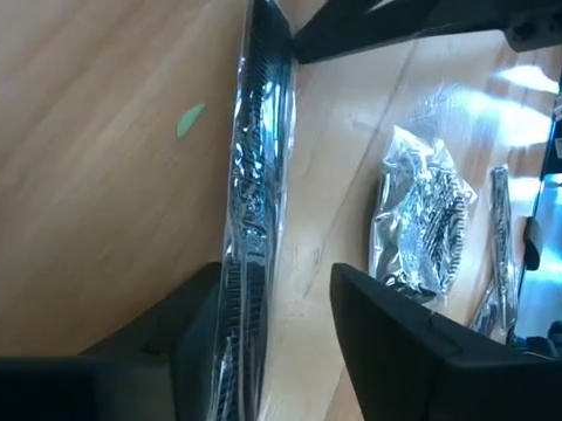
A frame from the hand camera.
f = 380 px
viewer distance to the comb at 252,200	4.3 inches
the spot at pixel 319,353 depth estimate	5.5 inches
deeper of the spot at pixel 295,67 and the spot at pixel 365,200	The spot at pixel 365,200
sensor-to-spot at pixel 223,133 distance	4.0 inches
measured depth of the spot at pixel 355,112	5.8 inches
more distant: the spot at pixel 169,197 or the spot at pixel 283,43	The spot at pixel 283,43
